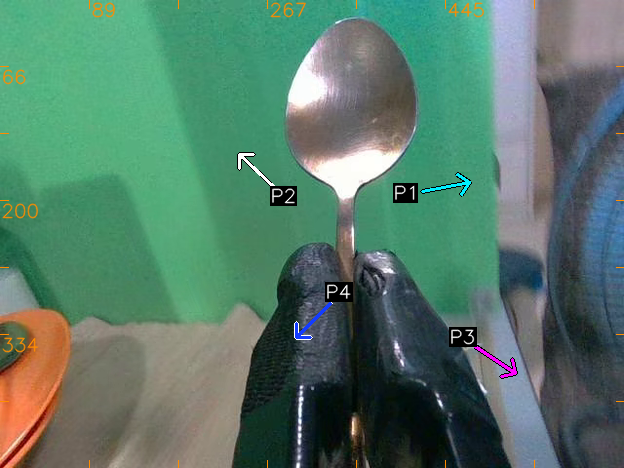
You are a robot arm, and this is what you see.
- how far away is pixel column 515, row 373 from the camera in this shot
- 29.0 centimeters, roughly.
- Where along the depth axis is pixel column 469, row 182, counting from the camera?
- I'd estimate 29.6 centimeters.
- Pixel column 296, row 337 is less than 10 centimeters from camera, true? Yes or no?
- Yes.
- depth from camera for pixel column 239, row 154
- Roughly 33.3 centimeters from the viewpoint.
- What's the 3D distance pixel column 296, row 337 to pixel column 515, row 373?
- That's roughly 28.4 centimeters.
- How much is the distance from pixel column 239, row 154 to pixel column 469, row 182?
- Somewhere around 18.5 centimeters.
